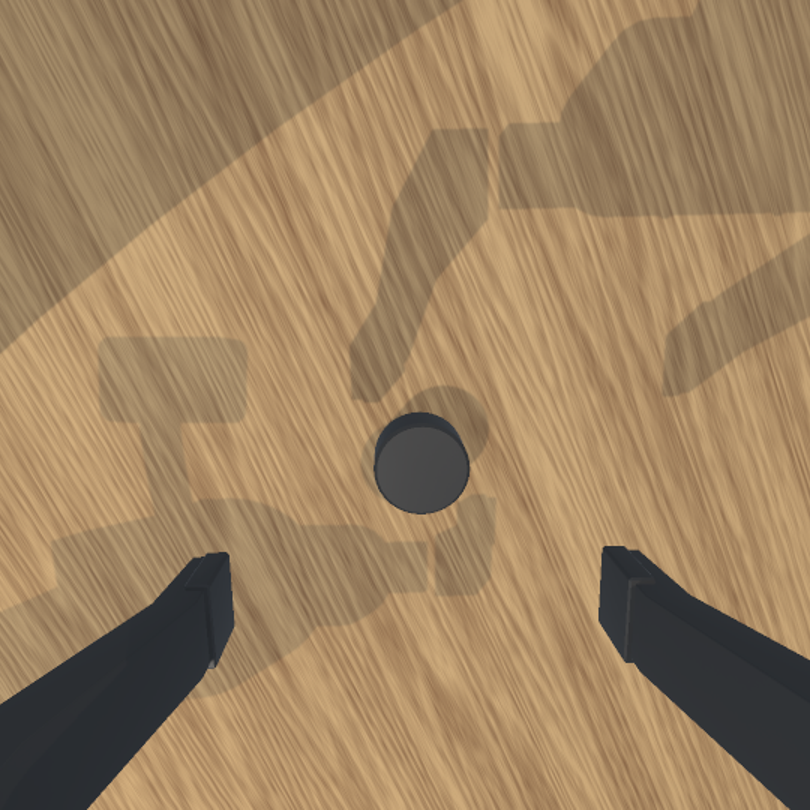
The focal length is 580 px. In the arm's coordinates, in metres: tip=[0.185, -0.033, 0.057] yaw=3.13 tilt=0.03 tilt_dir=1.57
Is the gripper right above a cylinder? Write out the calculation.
Cylinder: pixel (420, 464)
Spot straight below the gripper: (407, 500)
Gap right in the picture ~ 0.006 m
Gap up in the picture ~ 0.015 m
Picture right, in the arm's axes = (cos(yaw), sin(yaw)) = (cos(3.13), sin(3.13)) = (-1.000, 0.012)
Picture up, in the arm's axes = (-sin(yaw), cos(yaw)) = (-0.012, -1.000)
Move = gap right * picture right + gap up * picture up = 0.006 * (-1.000, 0.012) + 0.015 * (-0.012, -1.000) = (-0.006, -0.015) m
Goal = tip + move = (0.185, -0.033) + (-0.006, -0.015) = (0.179, -0.048) m
Length of the move = sqrt((-0.006)**2 + (-0.015)**2) = 0.016 m
Lined up (within 0.02 m)? 0.016 < 0.02, so yes
